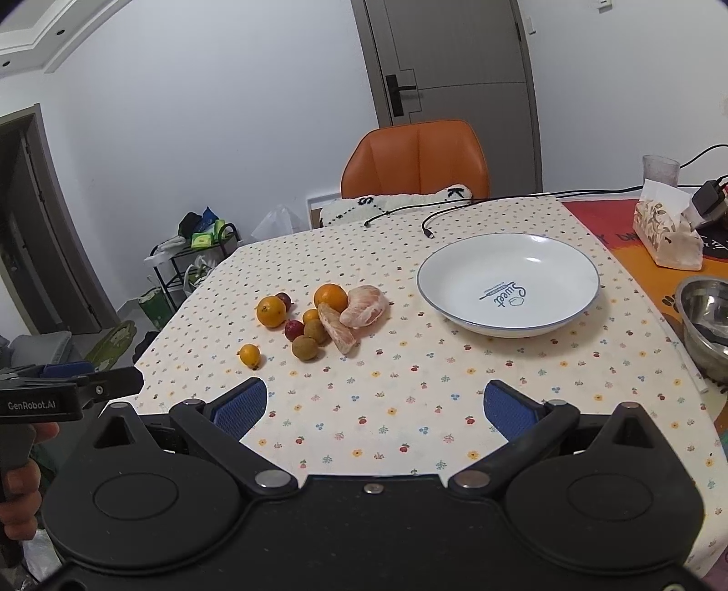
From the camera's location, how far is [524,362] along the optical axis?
0.288m

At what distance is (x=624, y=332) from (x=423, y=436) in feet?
0.762

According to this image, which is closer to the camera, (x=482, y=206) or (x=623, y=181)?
(x=482, y=206)

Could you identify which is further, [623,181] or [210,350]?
[623,181]

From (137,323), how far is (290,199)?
5.273 feet

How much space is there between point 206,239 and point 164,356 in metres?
1.644

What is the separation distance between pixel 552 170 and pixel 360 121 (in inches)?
42.38

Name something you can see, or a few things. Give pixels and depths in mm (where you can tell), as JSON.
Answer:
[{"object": "tissue pack", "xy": [664, 237]}, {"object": "white bowl", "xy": [455, 255], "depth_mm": 429}, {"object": "orange chair", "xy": [416, 159], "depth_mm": 1013}, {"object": "steel bowl", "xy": [700, 300]}, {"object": "flowered tablecloth", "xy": [409, 409], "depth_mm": 275}]

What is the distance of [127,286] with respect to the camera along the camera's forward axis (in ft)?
7.613

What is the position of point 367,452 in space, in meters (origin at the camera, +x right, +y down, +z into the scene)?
(-0.005, 0.119, 0.247)

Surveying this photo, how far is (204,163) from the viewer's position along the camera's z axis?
70.81 inches

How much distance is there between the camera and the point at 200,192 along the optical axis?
6.232 ft

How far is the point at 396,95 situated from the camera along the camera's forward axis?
1565mm

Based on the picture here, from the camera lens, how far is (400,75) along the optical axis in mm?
1499

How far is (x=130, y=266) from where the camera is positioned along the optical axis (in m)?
2.215

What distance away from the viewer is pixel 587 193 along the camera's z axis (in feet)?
1.970

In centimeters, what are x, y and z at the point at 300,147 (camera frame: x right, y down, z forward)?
(-41.9, -86.2, 175.4)
